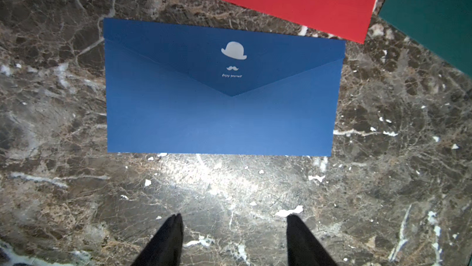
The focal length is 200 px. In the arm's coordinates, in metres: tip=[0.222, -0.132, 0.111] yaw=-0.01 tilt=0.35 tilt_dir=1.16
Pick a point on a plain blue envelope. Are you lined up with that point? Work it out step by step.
Plain blue envelope: pixel (208, 89)
Going straight down, the gripper lands at: (215, 150)
Gap right in the picture ≈ -0.006 m
Gap up in the picture ≈ 0.055 m
Picture right, in the arm's axes = (cos(yaw), sin(yaw)) = (cos(-0.01), sin(-0.01)) = (1.000, -0.010)
Picture up, in the arm's axes = (-sin(yaw), cos(yaw)) = (0.010, 1.000)
Move = gap right × picture right + gap up × picture up = -0.006 × (1.000, -0.010) + 0.055 × (0.010, 1.000) = (-0.005, 0.055) m
Target = tip + move = (0.222, -0.132) + (-0.005, 0.055) = (0.217, -0.077) m
Distance to move = √((-0.005)² + 0.055²) = 0.055 m
Lined up (within 0.02 m)? 0.055 ≥ 0.02, so no
